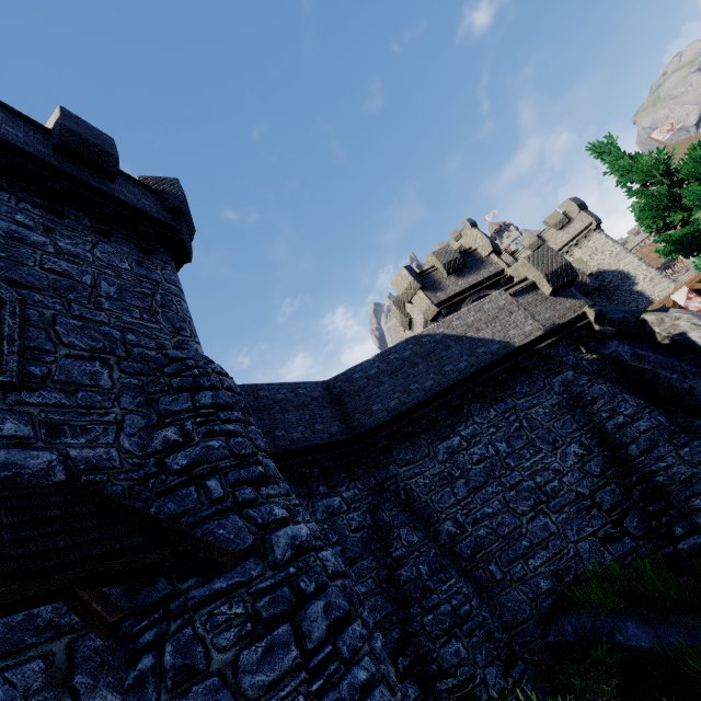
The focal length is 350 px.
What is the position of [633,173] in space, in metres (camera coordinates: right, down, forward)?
(9.07, -5.67, 11.23)

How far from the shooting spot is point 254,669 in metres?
3.78

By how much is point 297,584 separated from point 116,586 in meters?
2.19

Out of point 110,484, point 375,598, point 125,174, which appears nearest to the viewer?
point 110,484

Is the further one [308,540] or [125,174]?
[125,174]

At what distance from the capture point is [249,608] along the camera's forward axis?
427cm

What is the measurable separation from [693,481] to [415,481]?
7.60 metres

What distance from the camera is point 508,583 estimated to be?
10.0m

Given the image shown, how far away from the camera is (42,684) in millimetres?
3293

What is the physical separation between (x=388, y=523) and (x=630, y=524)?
712cm

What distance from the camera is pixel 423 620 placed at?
880 centimetres

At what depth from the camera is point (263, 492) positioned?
5801 mm

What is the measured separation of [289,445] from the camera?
10.5 m

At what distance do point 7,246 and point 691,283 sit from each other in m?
36.0

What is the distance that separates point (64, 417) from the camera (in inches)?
198

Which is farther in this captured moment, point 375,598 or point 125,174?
point 125,174

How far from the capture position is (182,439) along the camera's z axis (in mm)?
5906

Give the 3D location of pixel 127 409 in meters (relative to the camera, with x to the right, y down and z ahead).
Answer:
(-3.73, 0.98, 5.87)

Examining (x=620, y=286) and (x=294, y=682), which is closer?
(x=294, y=682)

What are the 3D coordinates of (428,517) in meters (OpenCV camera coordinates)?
(2.49, 5.31, 11.15)

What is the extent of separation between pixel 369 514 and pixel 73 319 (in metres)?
9.17

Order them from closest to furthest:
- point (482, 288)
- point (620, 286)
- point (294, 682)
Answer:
point (294, 682)
point (482, 288)
point (620, 286)

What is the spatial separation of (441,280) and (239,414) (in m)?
16.4
